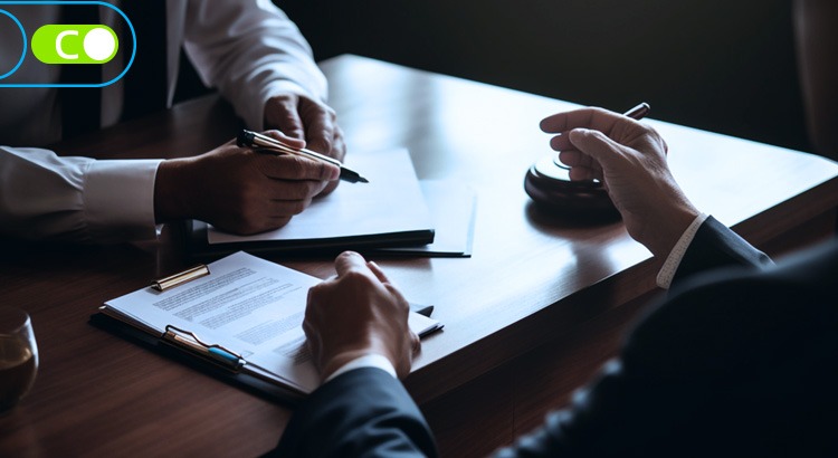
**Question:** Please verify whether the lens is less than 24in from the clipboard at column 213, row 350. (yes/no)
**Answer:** no

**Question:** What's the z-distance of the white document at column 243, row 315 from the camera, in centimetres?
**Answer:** Somewhere near 118.1cm.

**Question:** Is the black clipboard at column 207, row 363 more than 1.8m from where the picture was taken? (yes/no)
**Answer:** no

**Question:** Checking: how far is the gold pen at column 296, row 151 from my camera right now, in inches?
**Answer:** The camera is 53.6in from the gold pen at column 296, row 151.

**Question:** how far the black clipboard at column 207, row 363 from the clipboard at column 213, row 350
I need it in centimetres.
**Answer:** Around 1.3cm, point to point.

